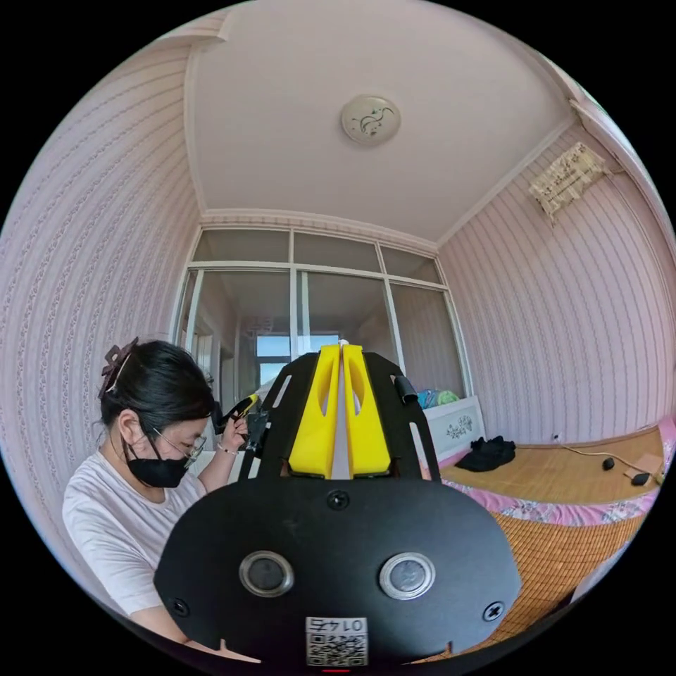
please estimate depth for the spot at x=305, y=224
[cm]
198 centimeters
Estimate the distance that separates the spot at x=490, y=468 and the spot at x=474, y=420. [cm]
82 centimeters
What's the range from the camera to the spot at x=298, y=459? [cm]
6 centimeters
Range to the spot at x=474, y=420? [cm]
189 centimeters
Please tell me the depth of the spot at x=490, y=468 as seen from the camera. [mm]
1163 millimeters
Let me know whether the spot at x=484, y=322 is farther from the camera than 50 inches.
yes
